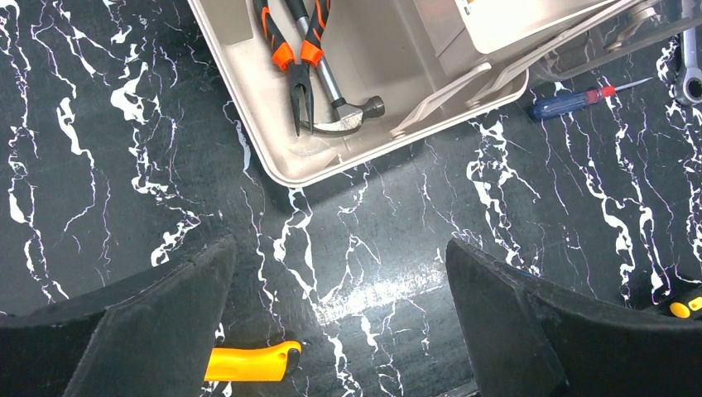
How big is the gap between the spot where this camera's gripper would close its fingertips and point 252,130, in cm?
11.9

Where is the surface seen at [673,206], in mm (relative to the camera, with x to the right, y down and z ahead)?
(391, 5, 420)

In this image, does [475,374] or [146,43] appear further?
[146,43]

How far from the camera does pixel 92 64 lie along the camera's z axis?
1.057 feet

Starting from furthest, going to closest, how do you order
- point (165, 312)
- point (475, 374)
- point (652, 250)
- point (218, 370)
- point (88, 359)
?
1. point (652, 250)
2. point (218, 370)
3. point (475, 374)
4. point (165, 312)
5. point (88, 359)

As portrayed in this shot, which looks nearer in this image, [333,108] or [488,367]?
[488,367]

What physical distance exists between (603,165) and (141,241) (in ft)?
1.621

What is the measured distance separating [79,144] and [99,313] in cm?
31.8

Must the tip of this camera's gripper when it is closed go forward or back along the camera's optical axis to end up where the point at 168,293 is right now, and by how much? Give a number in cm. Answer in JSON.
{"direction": "back", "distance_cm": 5.5}

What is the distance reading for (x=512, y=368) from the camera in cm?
9.2

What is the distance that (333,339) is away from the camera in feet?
1.117

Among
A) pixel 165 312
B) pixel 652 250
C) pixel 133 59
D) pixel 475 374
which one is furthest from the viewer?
pixel 652 250

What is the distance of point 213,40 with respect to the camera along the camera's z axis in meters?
0.243

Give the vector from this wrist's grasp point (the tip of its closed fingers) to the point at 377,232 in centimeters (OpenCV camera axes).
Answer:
(3.5, 1.3, 20.7)

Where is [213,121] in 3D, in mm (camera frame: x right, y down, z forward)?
(-124, -76, 337)

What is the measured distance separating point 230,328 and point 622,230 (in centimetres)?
43.8

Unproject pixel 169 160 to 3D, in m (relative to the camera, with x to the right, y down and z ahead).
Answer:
(-0.161, -0.039, 0.328)

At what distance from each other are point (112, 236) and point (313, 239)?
17.8 centimetres

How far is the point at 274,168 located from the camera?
9.48 inches

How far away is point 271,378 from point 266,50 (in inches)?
11.95

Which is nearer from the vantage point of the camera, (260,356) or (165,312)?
(165,312)

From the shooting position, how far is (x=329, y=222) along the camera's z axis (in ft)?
1.143

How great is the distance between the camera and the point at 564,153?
15.75 inches

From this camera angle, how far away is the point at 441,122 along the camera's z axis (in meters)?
0.253

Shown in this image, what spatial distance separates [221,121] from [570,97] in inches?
14.64

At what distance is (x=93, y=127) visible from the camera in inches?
12.54

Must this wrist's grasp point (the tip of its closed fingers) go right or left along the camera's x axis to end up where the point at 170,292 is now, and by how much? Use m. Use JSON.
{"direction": "left", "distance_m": 0.044}
